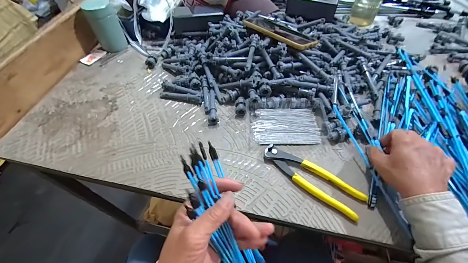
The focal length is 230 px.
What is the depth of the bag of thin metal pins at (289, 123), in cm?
43.0
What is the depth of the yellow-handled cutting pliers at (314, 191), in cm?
36.4
